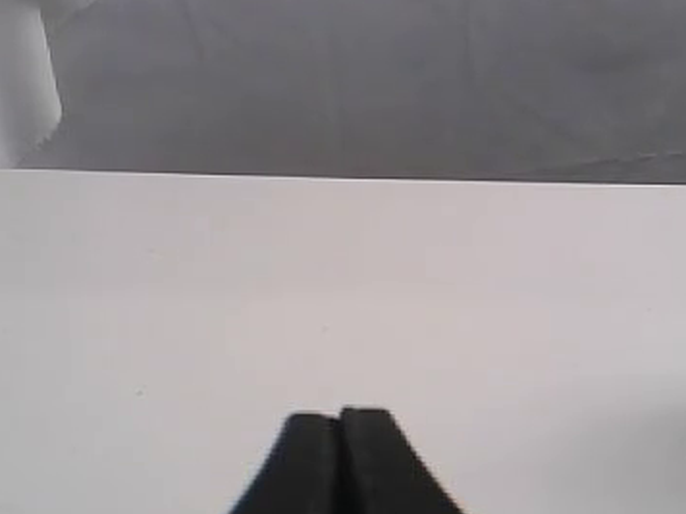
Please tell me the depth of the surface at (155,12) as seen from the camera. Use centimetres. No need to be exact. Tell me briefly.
In this image, the depth of the surface at (155,12) is roughly 90 centimetres.
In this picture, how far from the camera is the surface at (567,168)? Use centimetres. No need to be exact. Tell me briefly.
The surface at (567,168) sits 96 centimetres from the camera.
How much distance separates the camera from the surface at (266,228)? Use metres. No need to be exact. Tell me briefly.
The surface at (266,228) lies at roughly 0.62 metres from the camera.
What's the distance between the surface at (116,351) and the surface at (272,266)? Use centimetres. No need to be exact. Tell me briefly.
The surface at (272,266) lies at a distance from the surface at (116,351) of about 12 centimetres.
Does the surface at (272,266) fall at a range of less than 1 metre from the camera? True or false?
true
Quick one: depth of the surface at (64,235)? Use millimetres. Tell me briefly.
The depth of the surface at (64,235) is 617 millimetres.
